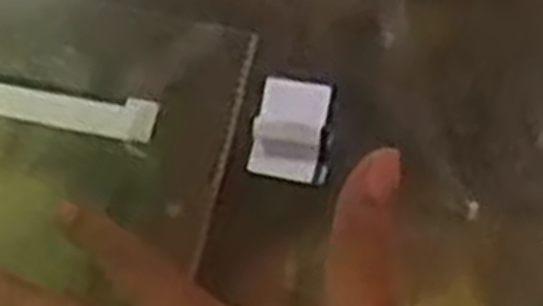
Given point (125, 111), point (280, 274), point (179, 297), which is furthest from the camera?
point (280, 274)

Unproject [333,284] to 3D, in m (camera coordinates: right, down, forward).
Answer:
(0.022, 0.046, 0.414)

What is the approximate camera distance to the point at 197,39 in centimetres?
49.1

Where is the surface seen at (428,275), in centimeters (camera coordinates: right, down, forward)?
(7.6, 6.0, 57.3)

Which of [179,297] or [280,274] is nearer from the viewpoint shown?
[179,297]

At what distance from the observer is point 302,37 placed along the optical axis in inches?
18.93

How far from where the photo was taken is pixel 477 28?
0.477 metres

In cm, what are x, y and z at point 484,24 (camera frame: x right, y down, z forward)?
(8.7, -5.3, 47.8)

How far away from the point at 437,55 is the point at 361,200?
8.8cm

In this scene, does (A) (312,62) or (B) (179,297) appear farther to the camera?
(A) (312,62)

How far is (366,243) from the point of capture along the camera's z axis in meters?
0.417

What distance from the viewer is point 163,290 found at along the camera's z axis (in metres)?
0.428

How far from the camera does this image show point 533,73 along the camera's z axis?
47.0cm

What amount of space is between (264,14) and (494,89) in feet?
0.325

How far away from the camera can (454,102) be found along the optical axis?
0.473 meters

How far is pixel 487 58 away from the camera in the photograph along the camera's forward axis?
0.473 m

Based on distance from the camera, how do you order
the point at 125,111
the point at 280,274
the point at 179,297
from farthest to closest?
the point at 280,274
the point at 125,111
the point at 179,297

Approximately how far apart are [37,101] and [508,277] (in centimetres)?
23.8

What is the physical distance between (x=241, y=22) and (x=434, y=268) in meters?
0.167

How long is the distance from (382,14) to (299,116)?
0.057 metres

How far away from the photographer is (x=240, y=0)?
0.486 meters
